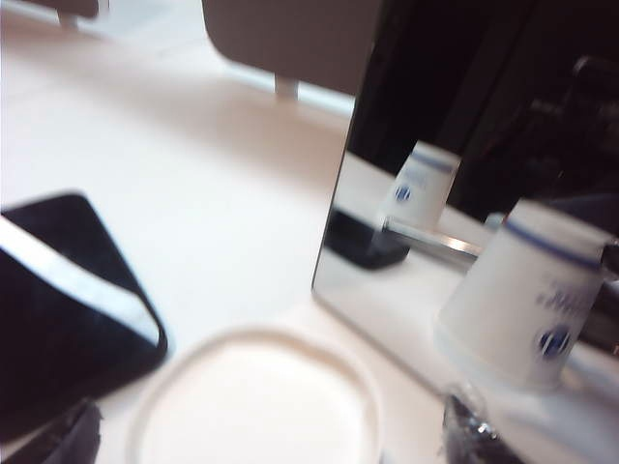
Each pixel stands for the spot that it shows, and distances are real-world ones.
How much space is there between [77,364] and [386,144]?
0.16 meters

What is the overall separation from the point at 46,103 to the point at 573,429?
0.48m

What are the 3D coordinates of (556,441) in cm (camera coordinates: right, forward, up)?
(9.5, 17.3, -8.3)

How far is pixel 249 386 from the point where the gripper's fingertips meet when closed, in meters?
0.009

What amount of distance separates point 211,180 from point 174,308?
0.12 metres

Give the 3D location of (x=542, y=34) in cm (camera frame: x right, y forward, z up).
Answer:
(7.4, 14.3, 6.4)

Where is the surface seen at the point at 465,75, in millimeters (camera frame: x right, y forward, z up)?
(56, 163, 57)

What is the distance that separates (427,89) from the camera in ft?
0.57

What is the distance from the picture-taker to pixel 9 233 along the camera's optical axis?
10.15 inches

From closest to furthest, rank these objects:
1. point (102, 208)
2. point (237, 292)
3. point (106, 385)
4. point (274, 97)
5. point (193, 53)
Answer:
1. point (106, 385)
2. point (237, 292)
3. point (102, 208)
4. point (274, 97)
5. point (193, 53)

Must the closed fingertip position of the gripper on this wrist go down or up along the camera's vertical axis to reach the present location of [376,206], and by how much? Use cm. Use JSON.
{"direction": "up", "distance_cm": 4.8}

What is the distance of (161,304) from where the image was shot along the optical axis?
23.1 cm

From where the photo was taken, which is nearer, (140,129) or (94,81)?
(140,129)

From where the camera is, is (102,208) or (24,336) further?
(102,208)

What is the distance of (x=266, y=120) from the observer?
412mm

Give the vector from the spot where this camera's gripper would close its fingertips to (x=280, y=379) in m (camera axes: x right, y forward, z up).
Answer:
(0.001, 0.009, 0.002)

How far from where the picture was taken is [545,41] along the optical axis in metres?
0.14

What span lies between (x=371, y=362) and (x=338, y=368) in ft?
0.34

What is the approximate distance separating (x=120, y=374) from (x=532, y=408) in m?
0.17

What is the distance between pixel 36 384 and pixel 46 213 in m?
0.13

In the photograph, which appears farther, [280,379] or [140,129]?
[140,129]

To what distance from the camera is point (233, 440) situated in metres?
0.09

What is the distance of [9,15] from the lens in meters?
0.68

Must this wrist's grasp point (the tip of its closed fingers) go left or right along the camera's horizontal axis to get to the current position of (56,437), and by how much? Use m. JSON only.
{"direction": "left", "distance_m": 0.039}

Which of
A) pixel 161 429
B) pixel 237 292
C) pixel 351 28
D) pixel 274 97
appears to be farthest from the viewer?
pixel 274 97

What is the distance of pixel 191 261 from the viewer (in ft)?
0.85

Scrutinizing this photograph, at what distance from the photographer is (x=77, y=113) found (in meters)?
0.41
